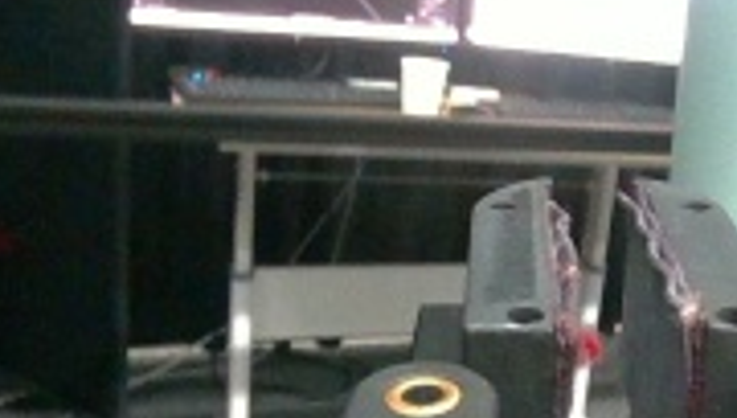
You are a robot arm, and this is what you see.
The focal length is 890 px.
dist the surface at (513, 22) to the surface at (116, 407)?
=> 0.99m
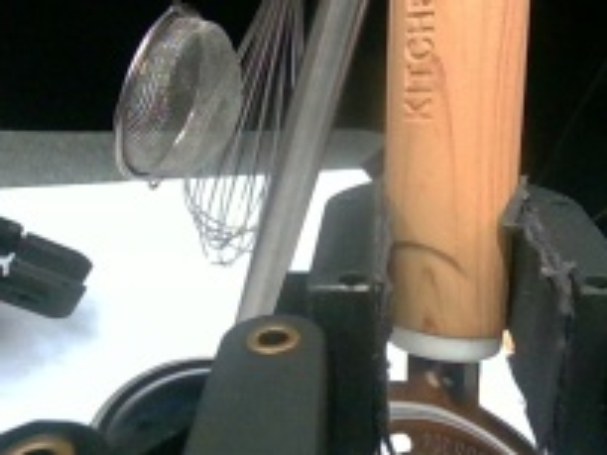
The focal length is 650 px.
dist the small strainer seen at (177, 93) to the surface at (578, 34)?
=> 1.30m
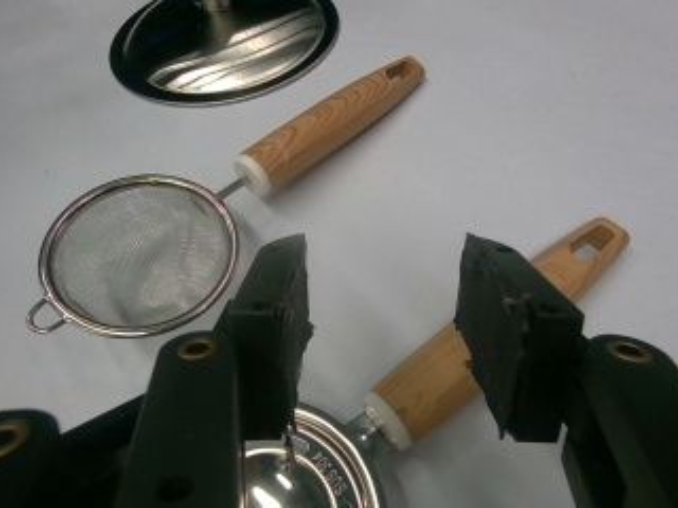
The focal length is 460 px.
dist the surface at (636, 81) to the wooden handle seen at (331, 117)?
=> 0.17m
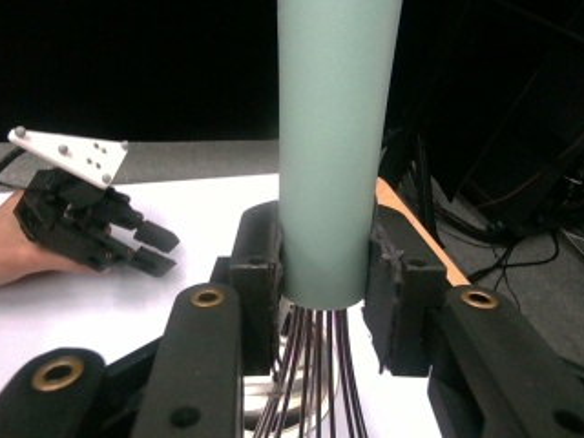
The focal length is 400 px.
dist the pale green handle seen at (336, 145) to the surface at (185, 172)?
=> 1.37m
